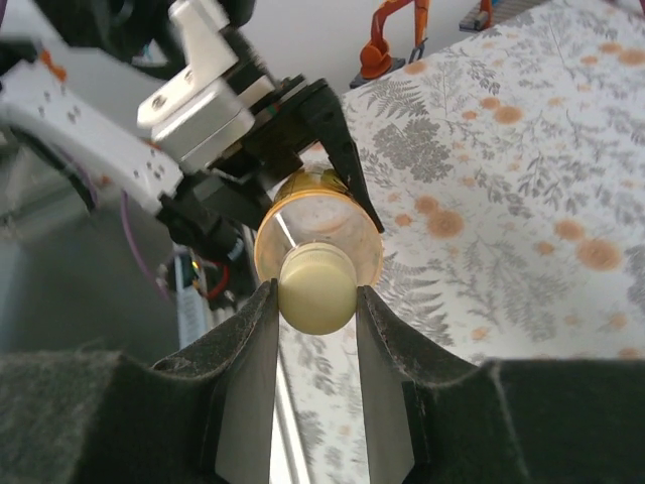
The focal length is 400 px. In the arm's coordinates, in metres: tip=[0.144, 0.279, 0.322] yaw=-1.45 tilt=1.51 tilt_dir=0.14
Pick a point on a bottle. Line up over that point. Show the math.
Bottle: at (307, 254)
Going straight down, the gripper lands at: (319, 291)
Error right in the picture ≈ -0.001 m
Error up in the picture ≈ 0.009 m
Picture right, in the arm's axes = (cos(yaw), sin(yaw)) = (cos(-1.45), sin(-1.45)) = (0.121, -0.993)
Picture up, in the arm's axes = (-sin(yaw), cos(yaw)) = (0.993, 0.121)
Move = error right × picture right + error up × picture up = -0.001 × (0.121, -0.993) + 0.009 × (0.993, 0.121) = (0.009, 0.002) m
Goal = tip + move = (0.144, 0.279) + (0.009, 0.002) = (0.153, 0.281) m
Distance to move = √(0.009² + 0.002²) = 0.009 m
Lined up before moving (within 0.02 m)? 0.009 < 0.02, so yes
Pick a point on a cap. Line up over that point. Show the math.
Cap: at (316, 284)
Going straight down, the gripper lands at: (319, 291)
Error right in the picture ≈ 0.002 m
Error up in the picture ≈ -0.003 m
Picture right, in the arm's axes = (cos(yaw), sin(yaw)) = (cos(-1.45), sin(-1.45)) = (0.121, -0.993)
Picture up, in the arm's axes = (-sin(yaw), cos(yaw)) = (0.993, 0.121)
Move = error right × picture right + error up × picture up = 0.002 × (0.121, -0.993) + (-0.003) × (0.993, 0.121) = (-0.003, -0.002) m
Goal = tip + move = (0.144, 0.279) + (-0.003, -0.002) = (0.141, 0.277) m
Distance to move = √((-0.003)² + (-0.002)²) = 0.004 m
Lined up before moving (within 0.02 m)? 0.004 < 0.02, so yes
